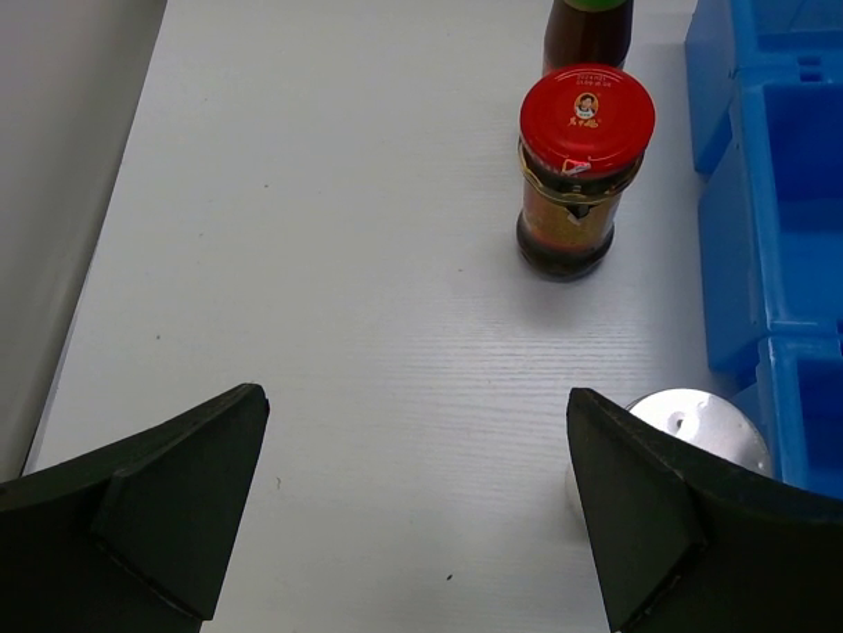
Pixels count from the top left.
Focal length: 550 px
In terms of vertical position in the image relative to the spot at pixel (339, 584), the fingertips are further up.
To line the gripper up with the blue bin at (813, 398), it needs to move 213 mm right.
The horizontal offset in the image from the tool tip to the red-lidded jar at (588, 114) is 81 mm right.
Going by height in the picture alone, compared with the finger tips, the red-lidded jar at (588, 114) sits higher.
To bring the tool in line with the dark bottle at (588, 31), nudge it right.
